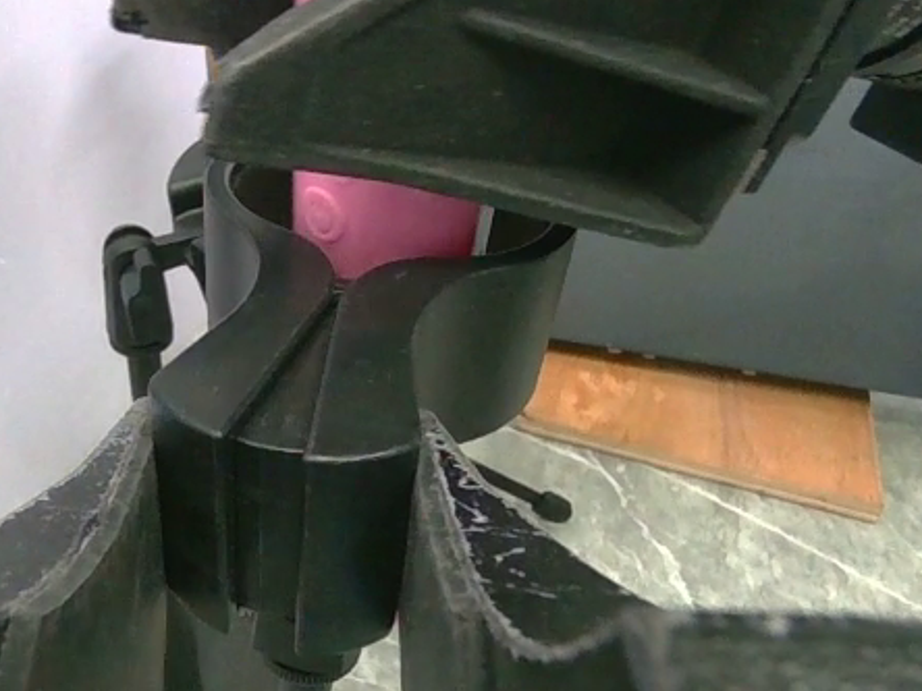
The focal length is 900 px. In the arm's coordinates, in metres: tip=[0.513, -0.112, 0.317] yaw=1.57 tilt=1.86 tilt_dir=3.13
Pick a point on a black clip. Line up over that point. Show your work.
Black clip: at (374, 333)
Going straight down, the gripper lands at: (299, 424)
Gap right in the image ~ 0.012 m
Gap up in the image ~ -0.005 m (as if seen from straight overhead; perspective puts the point's pixel above the landing spot)
Image right, in the arm's axes = (cos(yaw), sin(yaw)) = (cos(1.57), sin(1.57)) = (0.001, 1.000)
Image up, in the arm's axes = (-sin(yaw), cos(yaw)) = (-1.000, 0.001)
Move = gap right * image right + gap up * image up = 0.012 * (0.001, 1.000) + (-0.005) * (-1.000, 0.001) = (0.005, 0.012) m
Target = tip + move = (0.513, -0.112) + (0.005, 0.012) = (0.518, -0.100) m
Distance to move = sqrt(0.005**2 + 0.012**2) = 0.013 m
Lined up already (within 0.02 m)? 0.013 < 0.02, so yes
